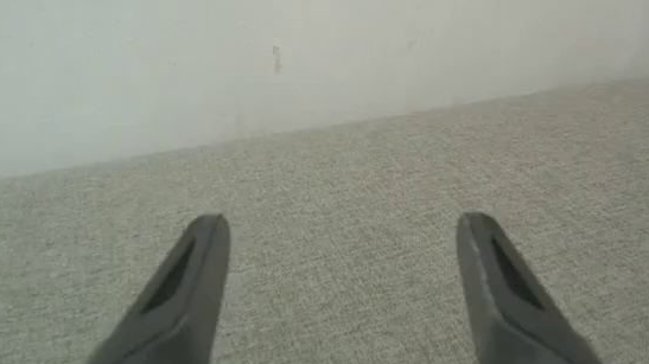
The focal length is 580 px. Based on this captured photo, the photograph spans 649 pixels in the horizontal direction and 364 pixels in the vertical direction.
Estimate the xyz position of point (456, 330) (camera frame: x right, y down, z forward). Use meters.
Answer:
(0.039, 0.044, 0.168)

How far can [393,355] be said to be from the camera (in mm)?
162

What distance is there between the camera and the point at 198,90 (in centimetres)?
43.5

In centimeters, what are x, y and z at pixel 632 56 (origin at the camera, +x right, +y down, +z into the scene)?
(29.3, -12.0, 53.0)

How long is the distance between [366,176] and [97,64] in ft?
0.799

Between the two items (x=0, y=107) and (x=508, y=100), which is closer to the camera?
(x=508, y=100)

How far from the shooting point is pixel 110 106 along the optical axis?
422mm

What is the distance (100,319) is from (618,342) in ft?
0.507

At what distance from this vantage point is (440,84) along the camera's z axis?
0.488 m

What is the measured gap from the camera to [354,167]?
0.259 m

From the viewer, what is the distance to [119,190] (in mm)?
252

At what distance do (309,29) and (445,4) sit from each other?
11.2 centimetres

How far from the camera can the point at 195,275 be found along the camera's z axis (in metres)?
0.090

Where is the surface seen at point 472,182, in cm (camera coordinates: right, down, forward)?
(6.3, 0.0, 24.2)

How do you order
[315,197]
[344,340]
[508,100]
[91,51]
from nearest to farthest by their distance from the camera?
[344,340] → [315,197] → [508,100] → [91,51]

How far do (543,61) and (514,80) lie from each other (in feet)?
0.106

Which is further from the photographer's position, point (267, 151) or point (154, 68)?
point (154, 68)

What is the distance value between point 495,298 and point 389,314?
9.2 cm

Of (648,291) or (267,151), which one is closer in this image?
(648,291)

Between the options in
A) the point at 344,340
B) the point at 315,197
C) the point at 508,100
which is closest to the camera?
the point at 344,340

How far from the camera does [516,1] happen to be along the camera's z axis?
0.468 metres

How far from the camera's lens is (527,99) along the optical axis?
32.7 cm

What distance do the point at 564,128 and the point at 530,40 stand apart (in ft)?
0.754
